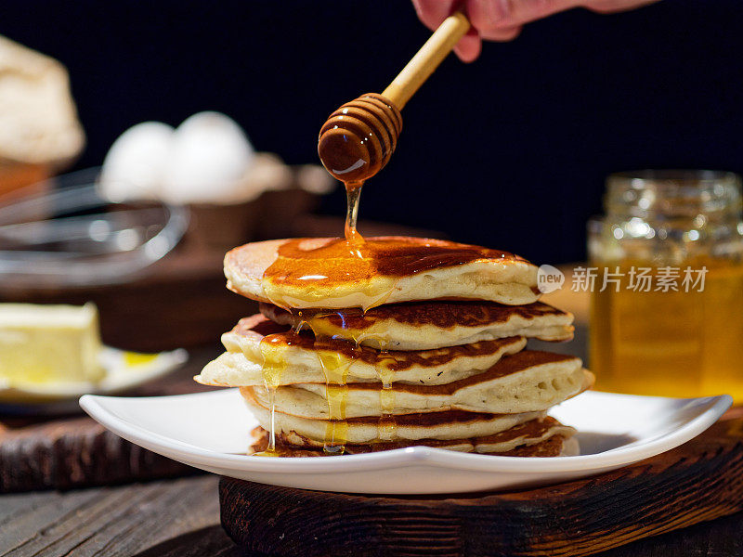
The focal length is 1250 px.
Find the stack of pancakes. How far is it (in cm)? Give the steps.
Pixel: (397, 349)
Edges: (224, 335), (592, 377)
Span in pixels = sqrt((592 - 224)^2 + (377 - 335)^2) = 370 px
Physical span: about 12.2 cm
Distance = focal length * physical span / span in pixels = 1250 * 12.2 / 370 = 41.2 cm
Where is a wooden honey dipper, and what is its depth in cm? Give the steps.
Pixel: (381, 114)
Edges: (331, 174), (464, 16)
Span in pixels = sqrt((464 - 331)^2 + (174 - 16)^2) = 207 px
Physical span: about 6.8 cm
Distance = focal length * physical span / span in pixels = 1250 * 6.8 / 207 = 41.1 cm
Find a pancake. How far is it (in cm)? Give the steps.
Pixel: (462, 395)
Edges: (255, 400), (593, 378)
Span in pixels = sqrt((593 - 255)^2 + (400 - 378)^2) = 339 px
Physical span: about 11.3 cm
Distance = focal length * physical span / span in pixels = 1250 * 11.3 / 339 = 41.7 cm
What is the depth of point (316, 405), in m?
0.412
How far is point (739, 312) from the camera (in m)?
0.542
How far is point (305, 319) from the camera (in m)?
0.411
